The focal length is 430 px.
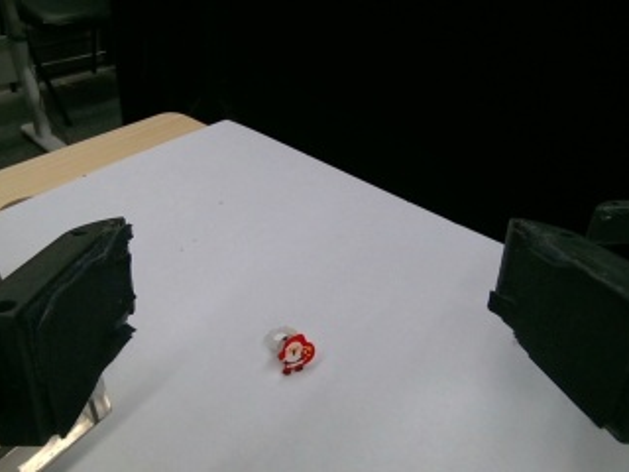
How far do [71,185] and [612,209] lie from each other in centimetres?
40.0

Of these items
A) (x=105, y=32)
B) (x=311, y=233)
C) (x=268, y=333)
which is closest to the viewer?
(x=268, y=333)

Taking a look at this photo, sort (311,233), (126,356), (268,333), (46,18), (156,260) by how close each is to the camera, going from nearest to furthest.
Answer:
(126,356), (268,333), (156,260), (311,233), (46,18)

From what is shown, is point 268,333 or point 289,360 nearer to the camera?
point 289,360

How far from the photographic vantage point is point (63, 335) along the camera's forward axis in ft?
0.231

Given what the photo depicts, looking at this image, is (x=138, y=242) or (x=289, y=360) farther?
(x=138, y=242)

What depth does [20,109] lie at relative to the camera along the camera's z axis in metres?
1.750

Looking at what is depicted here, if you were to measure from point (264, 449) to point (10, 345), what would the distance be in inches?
7.73

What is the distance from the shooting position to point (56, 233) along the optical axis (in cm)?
32.6

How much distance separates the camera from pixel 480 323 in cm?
32.6

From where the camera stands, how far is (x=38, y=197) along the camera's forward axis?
0.354m

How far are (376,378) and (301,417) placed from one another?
0.056 metres

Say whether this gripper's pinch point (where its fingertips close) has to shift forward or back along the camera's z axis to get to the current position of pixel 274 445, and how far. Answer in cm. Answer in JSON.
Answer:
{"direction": "forward", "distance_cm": 11.9}

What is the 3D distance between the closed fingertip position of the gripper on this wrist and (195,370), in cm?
18.3

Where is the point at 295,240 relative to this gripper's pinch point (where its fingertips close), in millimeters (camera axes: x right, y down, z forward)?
(-19, 2, 255)

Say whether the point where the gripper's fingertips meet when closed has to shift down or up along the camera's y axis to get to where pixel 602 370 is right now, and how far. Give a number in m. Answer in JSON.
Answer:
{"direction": "down", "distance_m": 0.020}

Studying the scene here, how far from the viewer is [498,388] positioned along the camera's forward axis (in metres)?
0.284

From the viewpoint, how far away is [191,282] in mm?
311

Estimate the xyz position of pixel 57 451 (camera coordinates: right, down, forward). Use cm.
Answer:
(-13.2, 11.0, 20.9)

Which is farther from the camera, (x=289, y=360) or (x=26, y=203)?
(x=26, y=203)

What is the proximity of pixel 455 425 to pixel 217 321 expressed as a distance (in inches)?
6.40

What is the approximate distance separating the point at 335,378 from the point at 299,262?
4.16 inches

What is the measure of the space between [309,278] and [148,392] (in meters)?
0.144

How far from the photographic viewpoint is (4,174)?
0.406 metres

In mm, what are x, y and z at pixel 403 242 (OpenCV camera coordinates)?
(79, 6, 387)

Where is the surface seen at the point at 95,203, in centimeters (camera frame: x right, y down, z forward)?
(-19.2, -2.8, 36.1)

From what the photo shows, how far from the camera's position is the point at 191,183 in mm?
407
